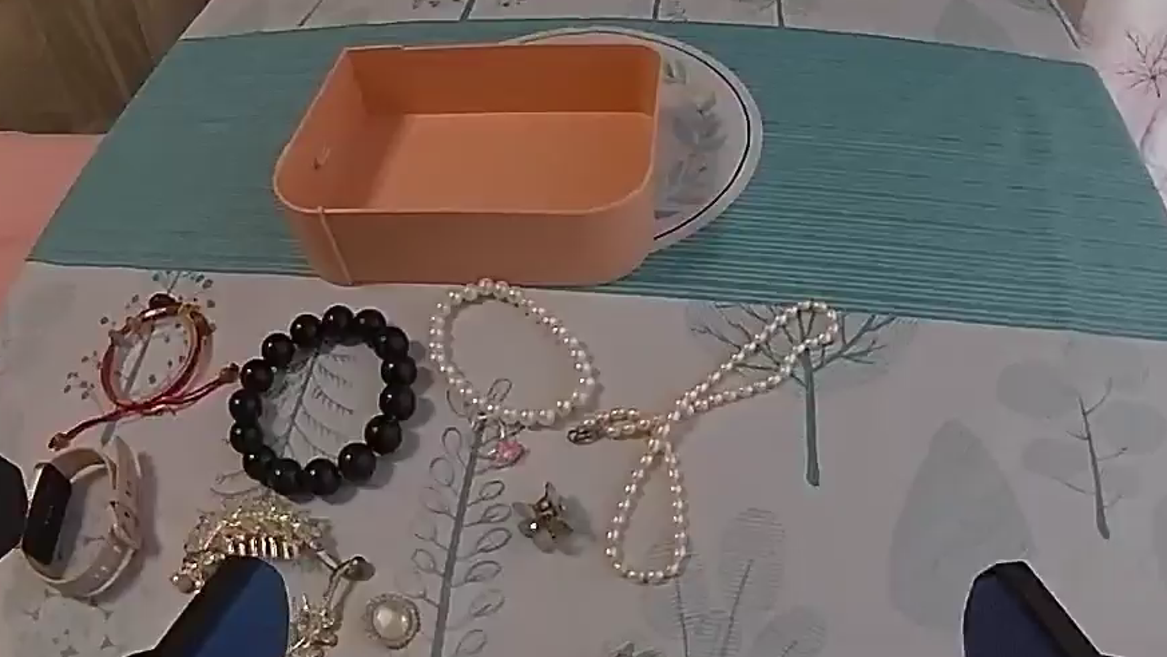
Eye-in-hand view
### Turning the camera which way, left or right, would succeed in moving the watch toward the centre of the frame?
Left.

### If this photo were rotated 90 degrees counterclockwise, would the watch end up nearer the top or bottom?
Bottom.

